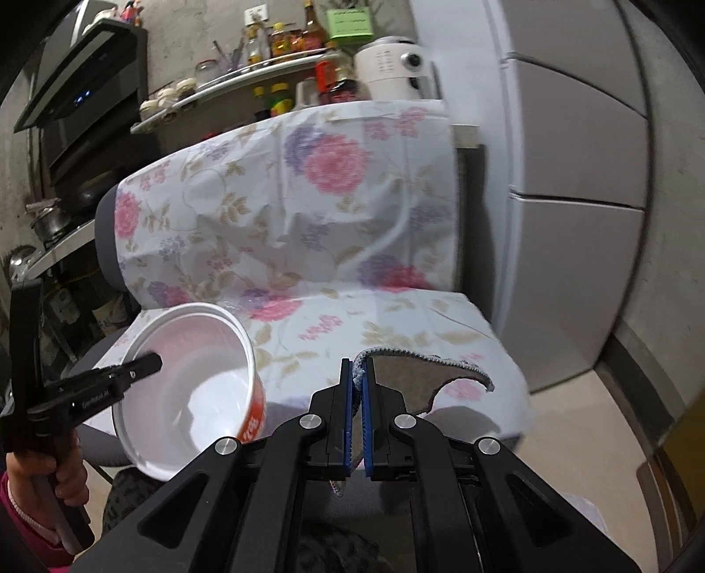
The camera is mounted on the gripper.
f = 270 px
Quick one: depth of the spot at (580, 322), in cm? Format: JSON
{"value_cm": 55.6}

Would the spot at (296, 227) be more than 60 centimeters from the camera in this shot? Format: JSON
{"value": false}

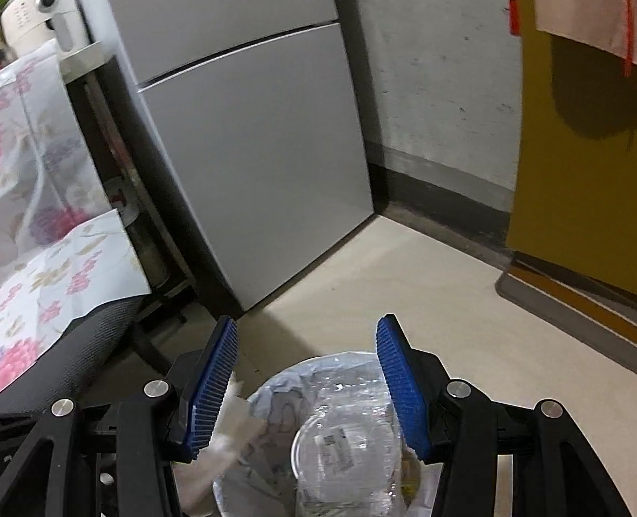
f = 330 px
Quick one: depth of the spot at (466, 108), in cm? Format: JSON
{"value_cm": 66.6}

Would the spot at (141, 71) be more than 18 centimeters from the camera in this shot? Format: JSON
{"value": true}

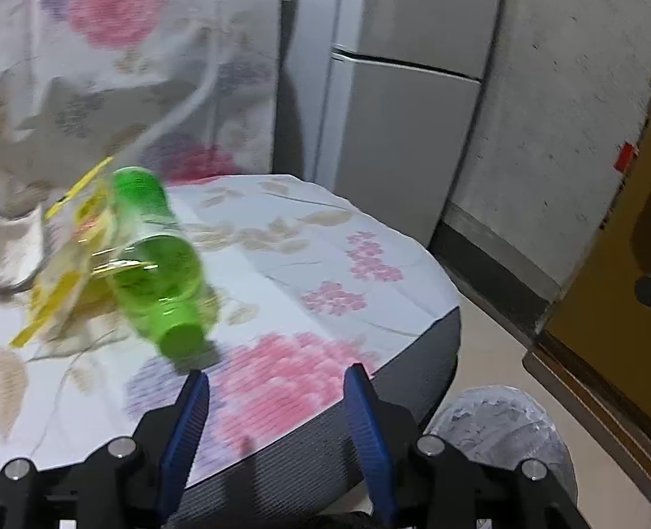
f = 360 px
Quick one: depth of the spot at (131, 506), in cm? Format: JSON
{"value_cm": 5.3}

Would the spot at (256, 205) be more than 80 centimeters from the camera in this shot? Format: JSON
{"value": false}

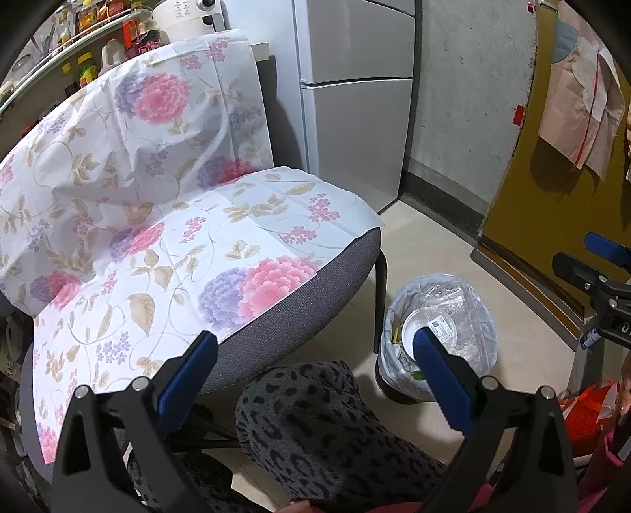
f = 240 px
Quick one: depth of the spot at (410, 375), in cm? Format: JSON
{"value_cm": 38.1}

Would the spot at (322, 416) be more than 9 centimeters from the camera in this shot? Format: JSON
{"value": true}

